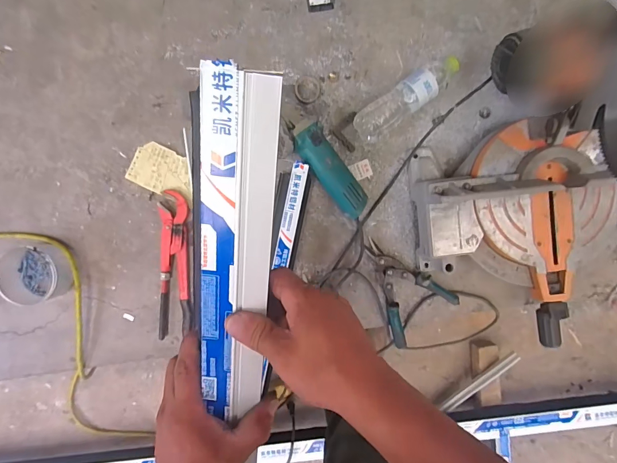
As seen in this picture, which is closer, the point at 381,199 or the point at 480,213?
the point at 480,213

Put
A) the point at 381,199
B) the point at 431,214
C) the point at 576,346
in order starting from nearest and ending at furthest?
the point at 431,214 → the point at 381,199 → the point at 576,346

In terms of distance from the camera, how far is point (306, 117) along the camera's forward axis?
25.18 inches

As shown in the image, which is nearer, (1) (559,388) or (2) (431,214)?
(2) (431,214)

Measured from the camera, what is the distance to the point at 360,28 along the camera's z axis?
685 mm

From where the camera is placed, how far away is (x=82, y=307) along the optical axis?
0.703 meters

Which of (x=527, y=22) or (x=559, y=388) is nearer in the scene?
(x=527, y=22)

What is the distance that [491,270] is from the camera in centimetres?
67.8

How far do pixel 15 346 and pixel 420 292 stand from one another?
836 mm

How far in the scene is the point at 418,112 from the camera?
70.1 cm

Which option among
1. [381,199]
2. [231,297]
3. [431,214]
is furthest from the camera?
[381,199]

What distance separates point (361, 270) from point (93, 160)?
57.4 cm

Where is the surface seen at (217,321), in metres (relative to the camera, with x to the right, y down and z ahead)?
(-0.074, 0.073, 0.286)

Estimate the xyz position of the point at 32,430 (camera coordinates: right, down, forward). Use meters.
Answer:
(-0.797, 0.574, 1.023)

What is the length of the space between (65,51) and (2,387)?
0.943 meters

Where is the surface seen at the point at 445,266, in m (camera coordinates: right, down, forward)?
(0.259, 0.065, 0.667)

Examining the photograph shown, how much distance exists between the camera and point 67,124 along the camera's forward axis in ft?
2.231

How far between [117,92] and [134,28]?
0.124 meters

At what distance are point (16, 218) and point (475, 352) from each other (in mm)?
1160

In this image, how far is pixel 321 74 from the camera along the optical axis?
2.266ft

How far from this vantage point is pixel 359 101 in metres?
0.697

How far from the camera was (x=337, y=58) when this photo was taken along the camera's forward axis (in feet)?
2.266

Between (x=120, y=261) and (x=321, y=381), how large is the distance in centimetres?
60.3
